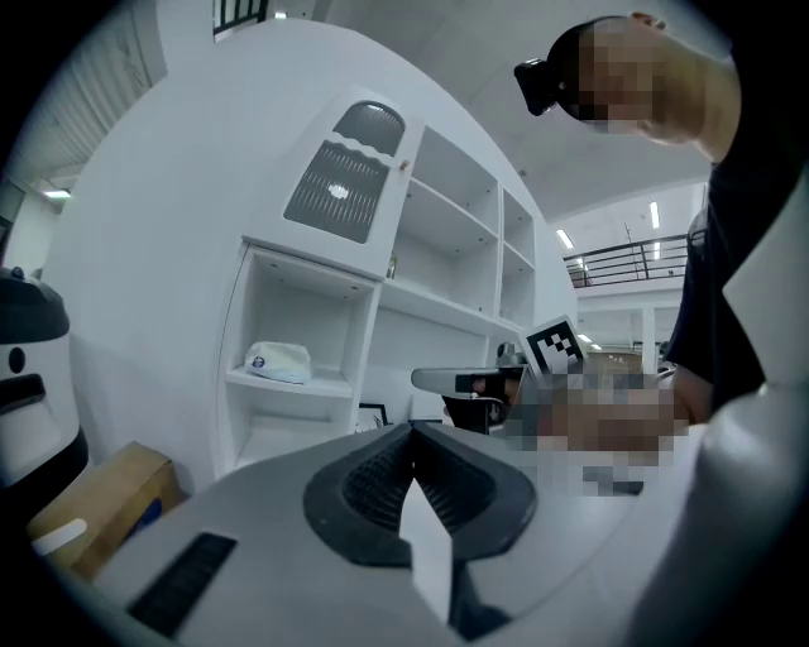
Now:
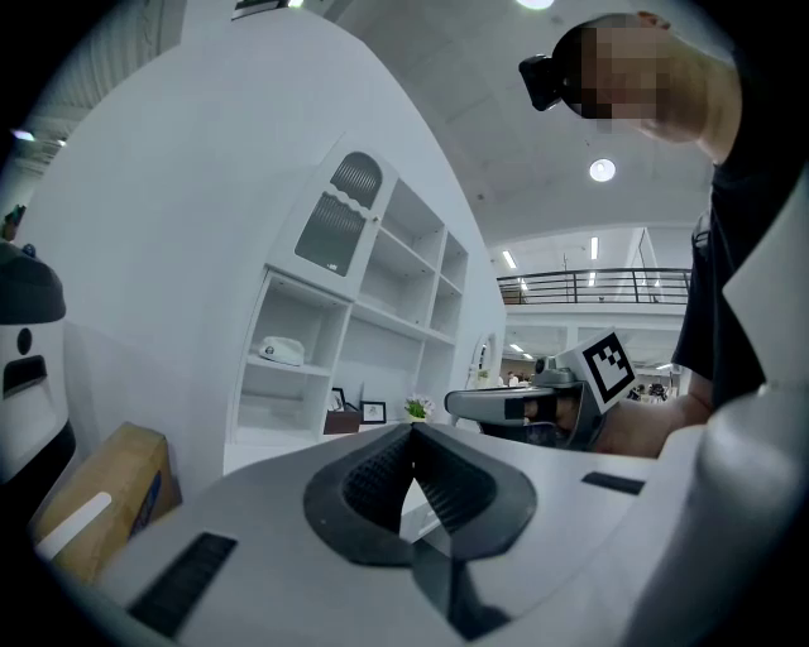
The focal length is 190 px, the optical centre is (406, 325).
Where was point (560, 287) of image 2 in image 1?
[627, 263]
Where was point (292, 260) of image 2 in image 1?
[281, 228]
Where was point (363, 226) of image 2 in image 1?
[386, 177]
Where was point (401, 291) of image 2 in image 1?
[453, 272]
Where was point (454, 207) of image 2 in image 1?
[501, 173]
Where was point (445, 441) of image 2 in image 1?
on the gripper
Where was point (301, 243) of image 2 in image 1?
[293, 205]
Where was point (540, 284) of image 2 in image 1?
[604, 262]
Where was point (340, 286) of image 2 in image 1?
[359, 258]
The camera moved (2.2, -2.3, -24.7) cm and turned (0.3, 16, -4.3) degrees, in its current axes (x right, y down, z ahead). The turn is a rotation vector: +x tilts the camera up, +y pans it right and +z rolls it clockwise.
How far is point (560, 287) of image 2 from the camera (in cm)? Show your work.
Same point in image 1: (627, 263)
Lens distortion: too large to triangulate
Depth by eye ≈ 370.6 cm
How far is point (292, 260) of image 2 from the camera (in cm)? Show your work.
Same point in image 1: (281, 228)
Lens distortion: too large to triangulate
Depth by eye ≈ 47.5 cm
